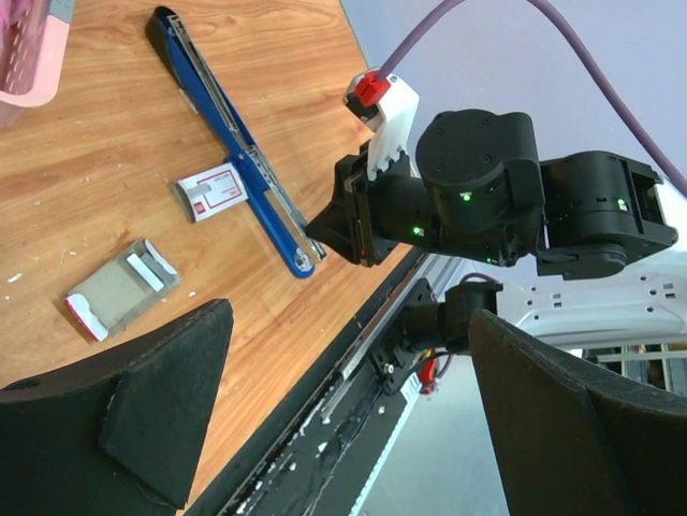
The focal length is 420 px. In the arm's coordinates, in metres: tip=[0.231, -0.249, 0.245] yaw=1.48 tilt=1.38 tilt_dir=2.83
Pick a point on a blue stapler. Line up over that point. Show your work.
Blue stapler: pixel (280, 217)
Going straight down, the gripper lands at: (97, 368)
Gap right in the image ≈ 0.133 m
Gap up in the image ≈ 0.174 m
Image right, in the arm's axes = (cos(yaw), sin(yaw)) = (cos(1.48), sin(1.48)) = (0.091, 0.996)
Image up, in the arm's axes = (-sin(yaw), cos(yaw)) = (-0.996, 0.091)
Move = gap right × image right + gap up × image up = 0.133 × (0.091, 0.996) + 0.174 × (-0.996, 0.091) = (-0.161, 0.148) m
Target = tip + move = (0.231, -0.249) + (-0.161, 0.148) = (0.070, -0.101) m
Length of the move = √((-0.161)² + 0.148²) = 0.219 m
Lined up already (within 0.02 m)? 0.219 ≥ 0.02, so no
